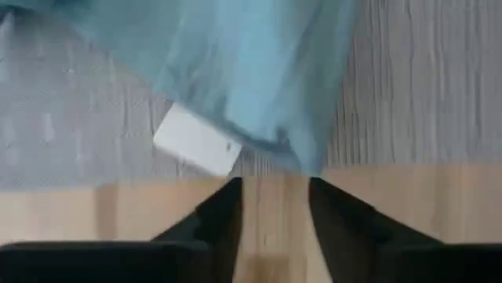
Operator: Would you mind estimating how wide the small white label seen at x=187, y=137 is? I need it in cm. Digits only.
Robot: 2.8
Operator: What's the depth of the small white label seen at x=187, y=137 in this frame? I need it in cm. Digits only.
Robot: 16.2
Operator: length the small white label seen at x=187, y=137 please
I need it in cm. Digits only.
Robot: 5.3
